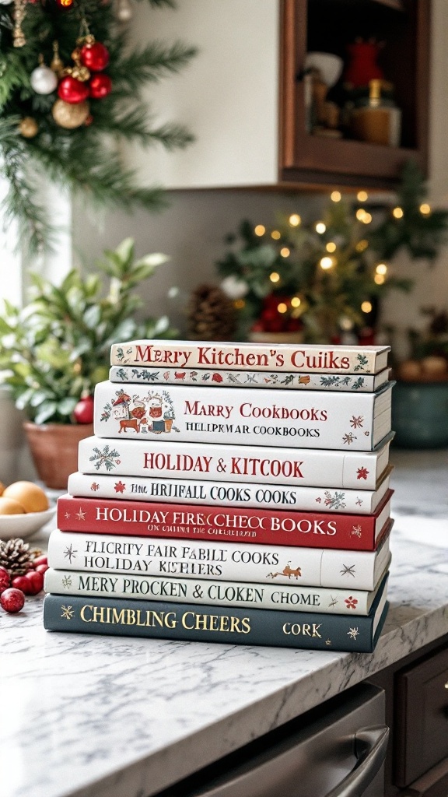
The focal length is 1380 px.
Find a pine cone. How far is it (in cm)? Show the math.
Pixel: (211, 314)
Opposite edges: (204, 285), (215, 339)
Span in pixels = √((215 − 204)² + (339 − 285)²) = 55 px
Real span ≈ 7.8 cm
Depth = focal length × real span / span in pixels = 1380 × 7.8 / 55 = 195.7 cm
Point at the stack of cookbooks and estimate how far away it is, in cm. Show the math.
Pixel: (230, 498)
Opposite edges: (46, 574), (390, 436)
Span in pixels = √((390 − 46)² + (574 − 436)²) = 371 px
Real span ≈ 29.8 cm
Depth = focal length × real span / span in pixels = 1380 × 29.8 / 371 = 110.8 cm
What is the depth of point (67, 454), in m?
1.635
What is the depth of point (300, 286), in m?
2.005
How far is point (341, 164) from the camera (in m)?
1.833
